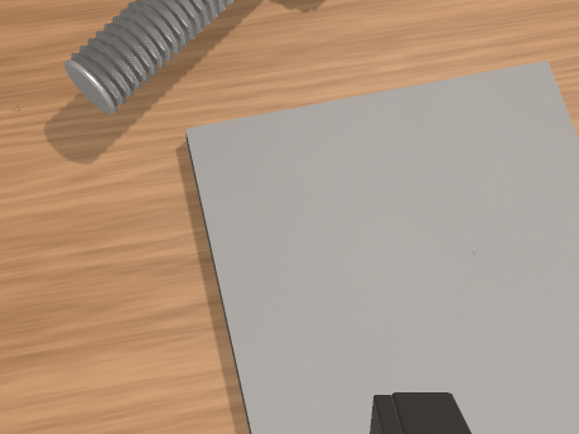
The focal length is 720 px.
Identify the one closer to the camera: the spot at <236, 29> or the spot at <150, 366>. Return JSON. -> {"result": "spot at <150, 366>"}
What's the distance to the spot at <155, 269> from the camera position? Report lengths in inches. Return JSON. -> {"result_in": 7}
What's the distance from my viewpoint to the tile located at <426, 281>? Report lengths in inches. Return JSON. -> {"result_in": 6}
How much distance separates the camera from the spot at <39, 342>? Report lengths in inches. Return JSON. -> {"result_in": 6}
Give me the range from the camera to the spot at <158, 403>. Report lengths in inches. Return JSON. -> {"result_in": 6}
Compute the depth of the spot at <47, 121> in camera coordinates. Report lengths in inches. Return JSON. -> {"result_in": 7}
